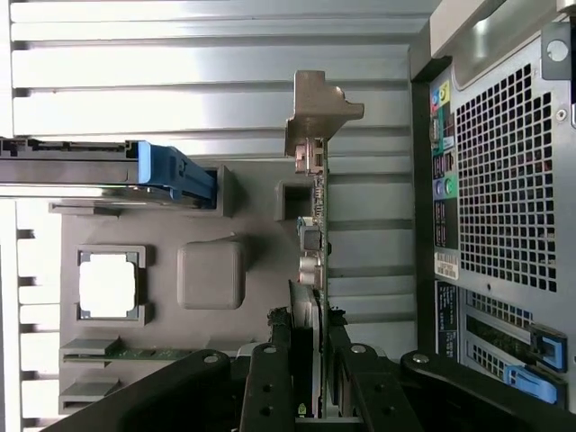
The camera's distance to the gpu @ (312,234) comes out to 154mm.
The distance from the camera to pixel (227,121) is 300mm.
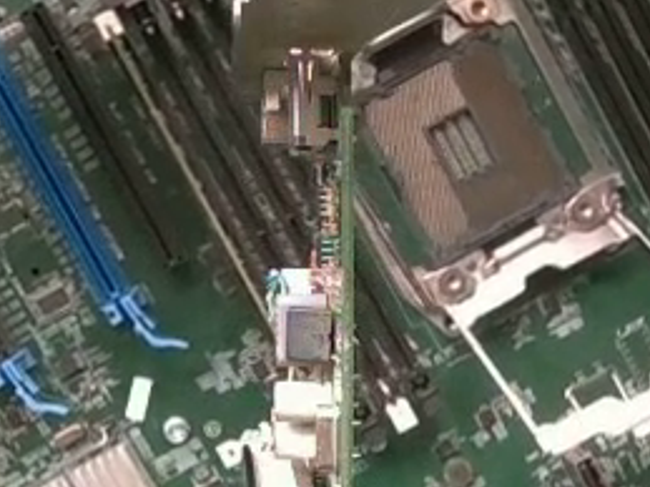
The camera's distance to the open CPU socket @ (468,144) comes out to 314mm.
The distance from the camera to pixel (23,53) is 301mm.
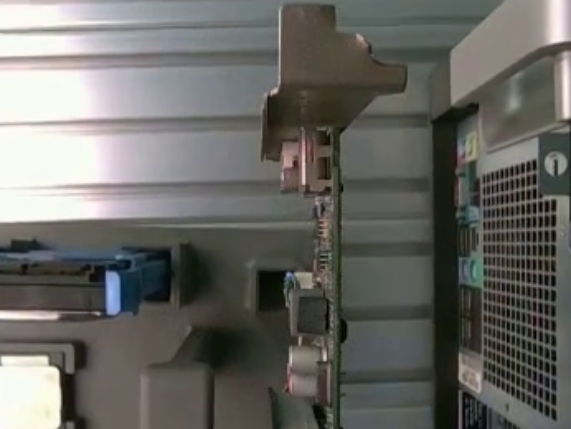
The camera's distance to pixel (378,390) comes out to 403mm.
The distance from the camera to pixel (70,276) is 246mm.
